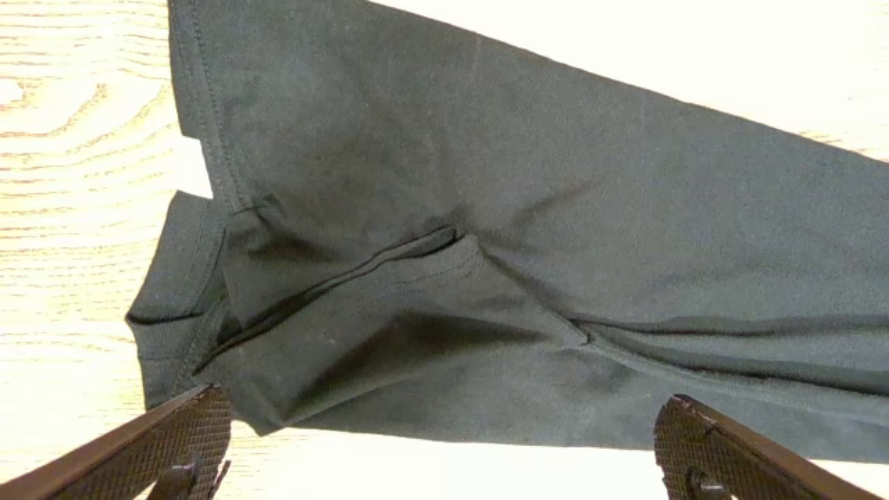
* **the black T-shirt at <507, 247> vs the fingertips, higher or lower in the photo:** Higher.
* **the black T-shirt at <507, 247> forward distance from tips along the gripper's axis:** 15 centimetres.
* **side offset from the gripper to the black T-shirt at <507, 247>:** Right 3 centimetres.
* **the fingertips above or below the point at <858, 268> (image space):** Below.
